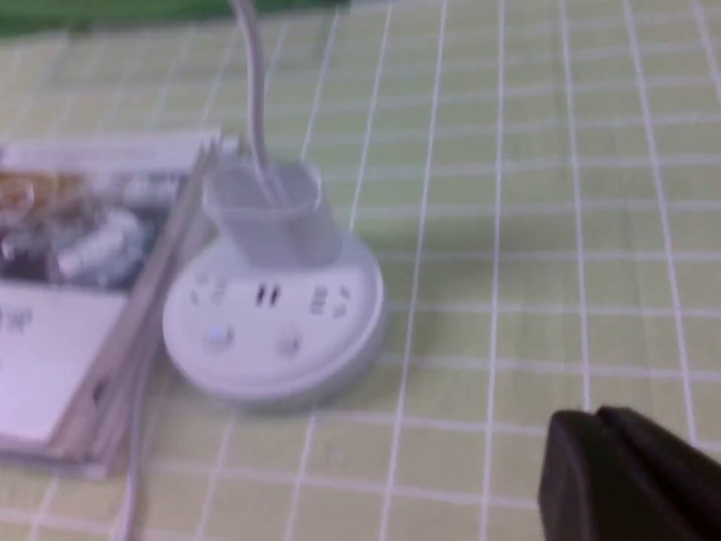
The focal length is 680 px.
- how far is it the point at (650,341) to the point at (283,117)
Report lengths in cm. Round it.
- 32 cm or so.
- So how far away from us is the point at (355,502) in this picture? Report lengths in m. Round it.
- I'd estimate 0.35 m.
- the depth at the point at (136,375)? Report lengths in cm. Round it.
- Around 41 cm.
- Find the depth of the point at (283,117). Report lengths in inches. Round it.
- About 22 in from the camera.
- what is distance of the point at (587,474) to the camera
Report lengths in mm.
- Estimated at 92 mm.
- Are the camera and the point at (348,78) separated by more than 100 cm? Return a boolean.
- false
